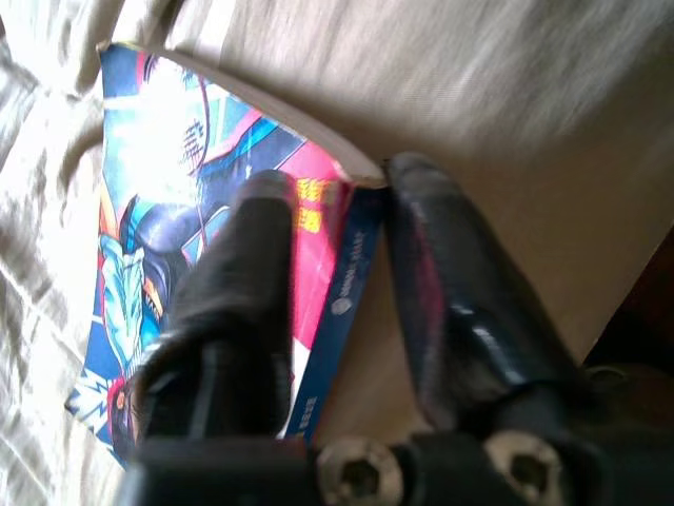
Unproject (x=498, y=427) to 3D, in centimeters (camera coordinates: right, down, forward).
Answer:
(2.8, 3.0, 6.9)

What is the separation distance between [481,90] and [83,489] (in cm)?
29.3

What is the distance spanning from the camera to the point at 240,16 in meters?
0.149

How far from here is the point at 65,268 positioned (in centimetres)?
24.8

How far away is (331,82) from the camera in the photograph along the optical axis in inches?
5.05

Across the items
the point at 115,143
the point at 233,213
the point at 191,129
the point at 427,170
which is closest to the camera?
the point at 233,213

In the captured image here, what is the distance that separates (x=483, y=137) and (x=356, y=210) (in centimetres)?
4.0

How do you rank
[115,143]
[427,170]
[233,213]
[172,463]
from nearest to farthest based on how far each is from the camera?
[172,463], [233,213], [427,170], [115,143]

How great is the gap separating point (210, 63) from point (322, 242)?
99mm

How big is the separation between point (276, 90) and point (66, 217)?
0.173 metres

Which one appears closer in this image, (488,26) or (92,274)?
(488,26)

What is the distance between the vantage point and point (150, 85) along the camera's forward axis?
17.9cm

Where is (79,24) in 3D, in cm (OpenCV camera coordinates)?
(-13.1, -11.6, 21.7)

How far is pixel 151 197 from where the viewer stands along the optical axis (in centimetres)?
19.2

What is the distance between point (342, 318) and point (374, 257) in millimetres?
18

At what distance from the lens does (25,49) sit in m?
0.262

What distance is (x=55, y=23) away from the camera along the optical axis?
0.773ft

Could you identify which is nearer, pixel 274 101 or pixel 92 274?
pixel 274 101

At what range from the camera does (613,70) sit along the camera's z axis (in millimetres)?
97

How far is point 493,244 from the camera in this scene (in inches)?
2.91

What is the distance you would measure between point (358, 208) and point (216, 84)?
86 millimetres

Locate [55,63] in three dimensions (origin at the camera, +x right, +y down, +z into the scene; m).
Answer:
(-0.159, -0.106, 0.240)

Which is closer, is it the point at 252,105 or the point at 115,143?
the point at 252,105
